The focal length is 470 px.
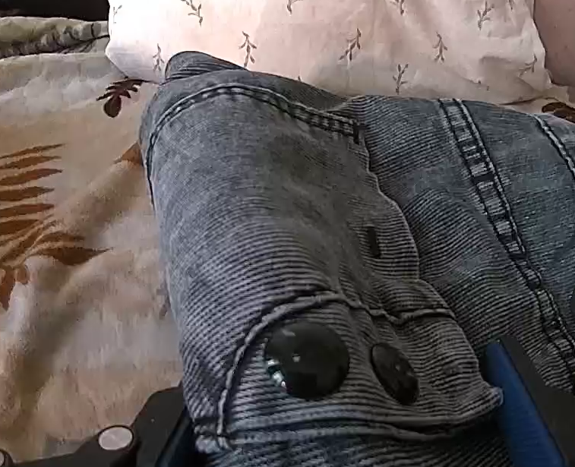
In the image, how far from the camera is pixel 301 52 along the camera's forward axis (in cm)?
32.2

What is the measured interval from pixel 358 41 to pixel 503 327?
0.263 meters

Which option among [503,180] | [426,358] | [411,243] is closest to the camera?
[426,358]

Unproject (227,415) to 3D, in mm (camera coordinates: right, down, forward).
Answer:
(-11, 31, 75)

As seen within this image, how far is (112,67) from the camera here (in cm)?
37.4

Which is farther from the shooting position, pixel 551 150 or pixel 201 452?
pixel 551 150

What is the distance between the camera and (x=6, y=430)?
0.157m

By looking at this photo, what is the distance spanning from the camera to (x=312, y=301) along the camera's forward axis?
3.41 inches

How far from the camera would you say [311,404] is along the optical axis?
0.243 ft

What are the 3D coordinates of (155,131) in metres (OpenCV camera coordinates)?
(-0.042, -0.031, 0.141)

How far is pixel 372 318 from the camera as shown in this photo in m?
0.098

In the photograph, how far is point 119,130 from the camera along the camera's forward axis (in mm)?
318

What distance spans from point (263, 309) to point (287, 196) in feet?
0.119

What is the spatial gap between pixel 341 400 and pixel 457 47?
1.054 feet

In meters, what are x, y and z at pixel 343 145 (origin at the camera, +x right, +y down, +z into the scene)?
(0.019, -0.030, 0.157)

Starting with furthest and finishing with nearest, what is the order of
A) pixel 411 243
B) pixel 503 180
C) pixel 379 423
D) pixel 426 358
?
pixel 503 180, pixel 411 243, pixel 426 358, pixel 379 423

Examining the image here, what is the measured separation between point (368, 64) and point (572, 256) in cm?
24.2

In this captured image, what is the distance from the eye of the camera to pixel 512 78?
1.075 feet

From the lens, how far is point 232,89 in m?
0.143

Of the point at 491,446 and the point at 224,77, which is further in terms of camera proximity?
the point at 224,77

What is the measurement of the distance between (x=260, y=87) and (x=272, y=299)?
0.088 m

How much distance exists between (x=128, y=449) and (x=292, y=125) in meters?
0.105

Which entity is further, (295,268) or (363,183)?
(363,183)
